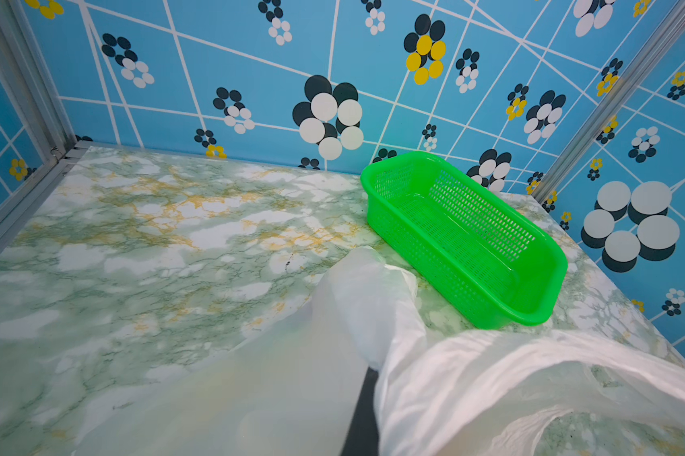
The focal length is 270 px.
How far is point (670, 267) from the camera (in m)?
0.630
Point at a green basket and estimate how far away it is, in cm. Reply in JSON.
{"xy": [488, 259], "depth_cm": 58.3}
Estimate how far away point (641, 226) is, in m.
0.680
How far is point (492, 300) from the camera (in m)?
0.375
